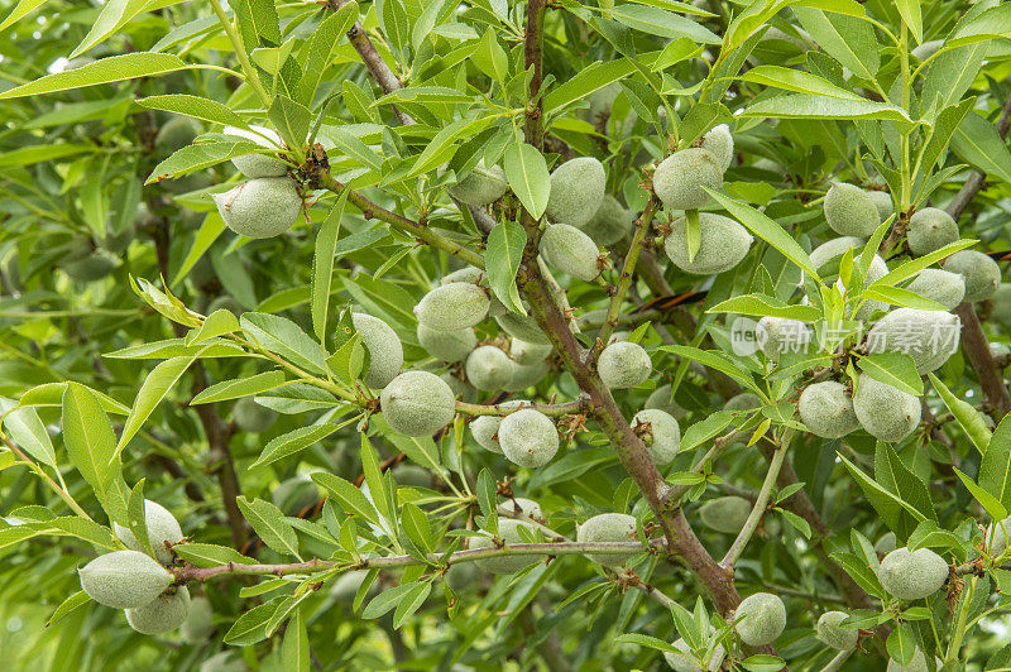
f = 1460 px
farther target (the green leaf located at (825, 109), point (830, 65)) ... point (830, 65)
the unripe almond located at (916, 336) depth estimate ... 60.2 cm
distance from camera to point (441, 404) ... 64.4 cm
